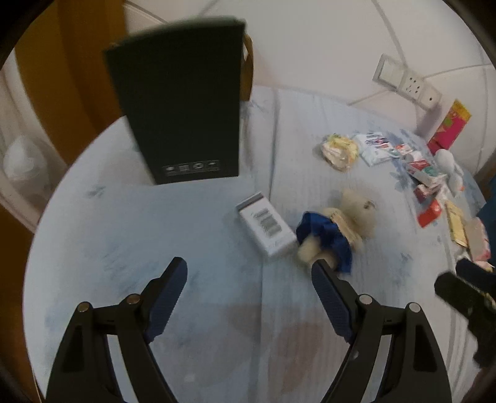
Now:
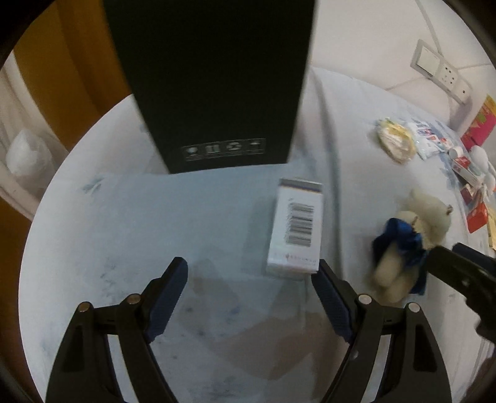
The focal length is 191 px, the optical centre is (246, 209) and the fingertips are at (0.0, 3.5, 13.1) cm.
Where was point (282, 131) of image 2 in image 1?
[230, 153]
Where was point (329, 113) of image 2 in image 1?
[280, 132]
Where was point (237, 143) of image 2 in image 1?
[200, 163]
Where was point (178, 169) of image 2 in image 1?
[161, 181]
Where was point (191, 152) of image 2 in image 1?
[169, 170]
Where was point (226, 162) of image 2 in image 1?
[194, 177]
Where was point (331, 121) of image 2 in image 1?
[280, 139]
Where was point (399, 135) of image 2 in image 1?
[339, 147]
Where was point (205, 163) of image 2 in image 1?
[180, 177]
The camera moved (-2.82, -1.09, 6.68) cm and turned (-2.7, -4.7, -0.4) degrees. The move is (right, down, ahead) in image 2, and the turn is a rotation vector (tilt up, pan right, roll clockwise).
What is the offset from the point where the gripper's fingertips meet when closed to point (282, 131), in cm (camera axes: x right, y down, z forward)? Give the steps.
In image 1: (230, 153)
Lens distortion: too large to triangulate
Depth by eye ≈ 13.6 cm
Right of the camera ≈ 2.7 cm
Down from the camera ≈ -6.0 cm
Offset = (right, down, depth) - fingertips = (2.7, -6.0, 13.6) - (0.0, 3.5, 13.1) = (2.7, -9.5, 0.5) cm
If I closed now, would that point be between the fingertips? no
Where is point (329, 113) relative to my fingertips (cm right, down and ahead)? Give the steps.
In image 1: (280, 132)
Lens distortion: too large to triangulate
Depth by eye ≈ 20.8 cm
Right of the camera ≈ 10.7 cm
Down from the camera ≈ -12.5 cm
Offset = (right, down, depth) - fingertips = (10.7, -12.5, 20.8) - (0.0, 3.5, 13.1) = (10.7, -16.0, 7.7) cm
If I closed now, would that point be between the fingertips? no
